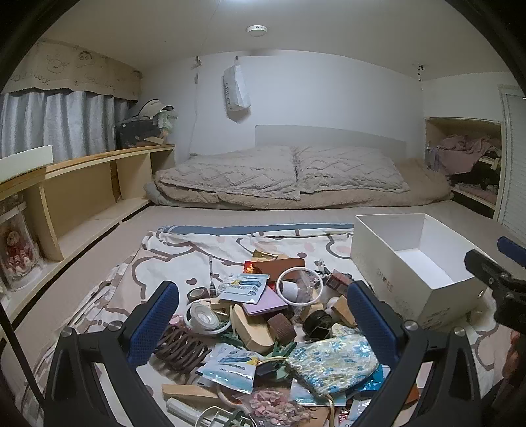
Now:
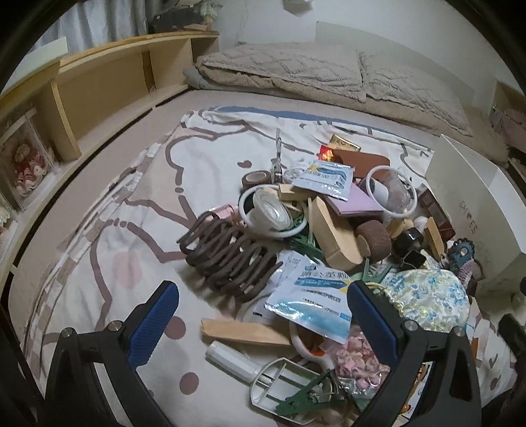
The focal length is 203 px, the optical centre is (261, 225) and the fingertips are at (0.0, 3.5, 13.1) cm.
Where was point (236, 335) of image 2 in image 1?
[183, 392]
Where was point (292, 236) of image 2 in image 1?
[220, 333]
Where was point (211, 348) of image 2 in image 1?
[168, 401]
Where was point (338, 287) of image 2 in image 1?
[245, 361]
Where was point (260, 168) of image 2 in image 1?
[202, 284]
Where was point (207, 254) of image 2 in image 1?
[163, 345]
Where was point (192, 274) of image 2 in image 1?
[156, 360]
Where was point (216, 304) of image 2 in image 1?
[172, 378]
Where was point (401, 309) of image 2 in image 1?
[299, 370]
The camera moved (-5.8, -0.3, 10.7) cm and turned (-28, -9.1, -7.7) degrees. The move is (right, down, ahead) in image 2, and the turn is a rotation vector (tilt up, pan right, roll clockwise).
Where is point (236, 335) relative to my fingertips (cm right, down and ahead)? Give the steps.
In image 1: (183, 392)
Lens distortion: too large to triangulate
Estimated depth: about 14.0 cm
Right of the camera: about -2.0 cm
Down from the camera: about 8.6 cm
Offset = (right, down, depth) - fingertips = (-2.0, 8.6, 14.0) - (0.0, 3.5, 13.1) = (-2.0, 5.1, 0.9) cm
Between the fingers? no
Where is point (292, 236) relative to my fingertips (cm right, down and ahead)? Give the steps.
In image 1: (220, 333)
Lens distortion: too large to triangulate
Estimated depth: about 22.0 cm
Right of the camera = (x - centre x) * depth / focal length = (292 - 261) * 22.0 / 203 = 3.4 cm
Down from the camera = (y - centre y) * depth / focal length = (236 - 225) * 22.0 / 203 = 1.2 cm
Offset = (right, down, depth) - fingertips = (3.4, 1.2, 22.0) - (0.0, 3.5, 13.1) = (3.4, -2.3, 8.9) cm
Between the fingers? no
